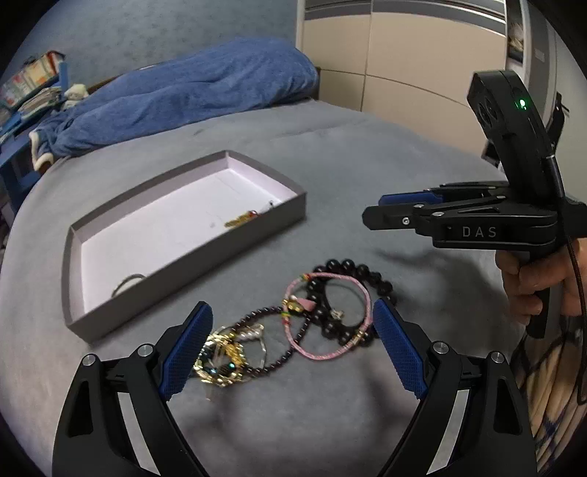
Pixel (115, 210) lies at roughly 25.5 cm from the camera.
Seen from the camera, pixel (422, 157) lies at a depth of 46.7 cm.
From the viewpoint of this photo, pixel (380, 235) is 25.7 cm away.
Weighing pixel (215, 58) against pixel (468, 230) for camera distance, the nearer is pixel (468, 230).
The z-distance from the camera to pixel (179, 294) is 18.9 cm.
